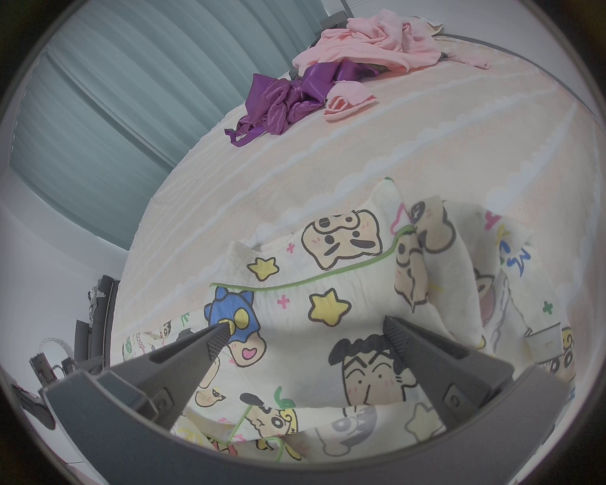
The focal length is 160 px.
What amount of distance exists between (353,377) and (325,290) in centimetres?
4.6

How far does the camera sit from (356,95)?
0.510ft

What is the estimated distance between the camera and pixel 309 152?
16.6cm

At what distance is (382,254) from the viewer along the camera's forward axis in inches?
3.03

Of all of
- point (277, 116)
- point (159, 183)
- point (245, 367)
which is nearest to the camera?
point (245, 367)

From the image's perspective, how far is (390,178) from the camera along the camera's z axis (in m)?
0.103

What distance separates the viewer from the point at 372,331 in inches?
2.78

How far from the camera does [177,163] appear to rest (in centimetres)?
111.9

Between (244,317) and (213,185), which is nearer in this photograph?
(244,317)

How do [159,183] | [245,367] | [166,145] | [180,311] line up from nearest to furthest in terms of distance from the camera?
[245,367] < [180,311] < [166,145] < [159,183]

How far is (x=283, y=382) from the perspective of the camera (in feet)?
0.251

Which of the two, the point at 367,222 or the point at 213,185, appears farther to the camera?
the point at 213,185

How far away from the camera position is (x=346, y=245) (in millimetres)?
93

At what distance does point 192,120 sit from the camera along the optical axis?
91.5 centimetres

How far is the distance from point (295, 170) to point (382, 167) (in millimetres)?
87

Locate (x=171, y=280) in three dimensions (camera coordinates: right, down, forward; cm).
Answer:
(-19.4, 5.6, 19.8)

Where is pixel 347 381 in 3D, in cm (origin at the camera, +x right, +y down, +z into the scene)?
(2.2, 6.6, 6.2)

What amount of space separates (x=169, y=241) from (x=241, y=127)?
0.959 feet

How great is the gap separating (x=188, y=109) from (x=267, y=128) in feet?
4.235

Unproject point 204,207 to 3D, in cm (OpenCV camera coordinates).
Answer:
(-15.9, -5.8, 23.9)

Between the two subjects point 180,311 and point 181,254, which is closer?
point 180,311

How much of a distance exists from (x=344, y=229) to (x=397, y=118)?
0.471 feet

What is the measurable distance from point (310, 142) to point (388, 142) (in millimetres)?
90
